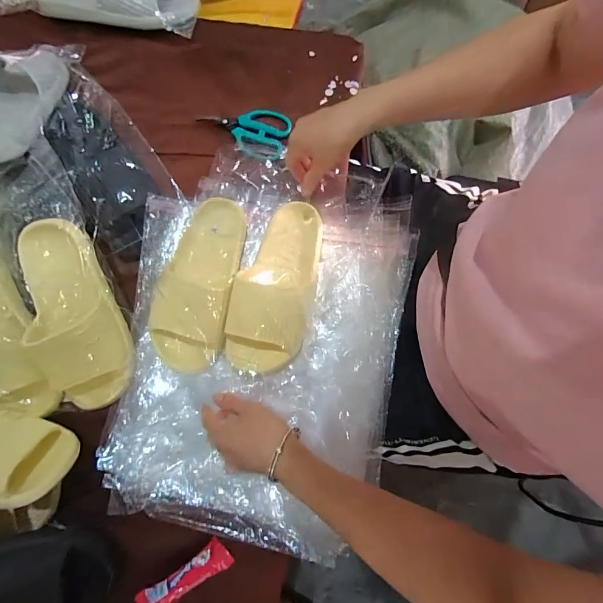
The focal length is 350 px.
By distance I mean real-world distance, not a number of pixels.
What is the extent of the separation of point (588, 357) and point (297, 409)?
333 millimetres

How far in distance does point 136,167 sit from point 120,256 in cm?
13.6

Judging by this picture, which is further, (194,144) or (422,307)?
(194,144)

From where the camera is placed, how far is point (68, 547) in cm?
39.9

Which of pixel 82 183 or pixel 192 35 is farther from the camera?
pixel 192 35

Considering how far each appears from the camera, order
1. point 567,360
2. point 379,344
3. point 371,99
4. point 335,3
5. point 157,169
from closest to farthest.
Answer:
point 567,360
point 371,99
point 379,344
point 157,169
point 335,3

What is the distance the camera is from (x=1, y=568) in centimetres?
36.3

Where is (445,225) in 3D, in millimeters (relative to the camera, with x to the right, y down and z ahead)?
(183, -97, 443)

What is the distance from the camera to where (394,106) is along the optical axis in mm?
353

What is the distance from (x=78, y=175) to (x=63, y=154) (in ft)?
0.23

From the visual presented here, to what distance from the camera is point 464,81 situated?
12.94 inches

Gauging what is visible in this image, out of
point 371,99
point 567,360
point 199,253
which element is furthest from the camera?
point 199,253

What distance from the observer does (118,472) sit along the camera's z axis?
453 mm

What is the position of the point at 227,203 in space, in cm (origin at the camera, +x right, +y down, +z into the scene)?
(-11.0, -14.6, 51.1)

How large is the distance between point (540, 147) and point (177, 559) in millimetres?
1118

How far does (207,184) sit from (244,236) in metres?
0.10

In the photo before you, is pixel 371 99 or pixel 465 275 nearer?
pixel 465 275

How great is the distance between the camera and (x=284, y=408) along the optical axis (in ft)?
1.52

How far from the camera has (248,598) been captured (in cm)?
46.6

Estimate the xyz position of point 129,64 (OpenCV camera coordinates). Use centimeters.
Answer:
(-29.3, -40.5, 58.2)

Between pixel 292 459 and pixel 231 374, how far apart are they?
0.563 ft

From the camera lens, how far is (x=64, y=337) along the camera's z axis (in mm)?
425

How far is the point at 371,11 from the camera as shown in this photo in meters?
1.00
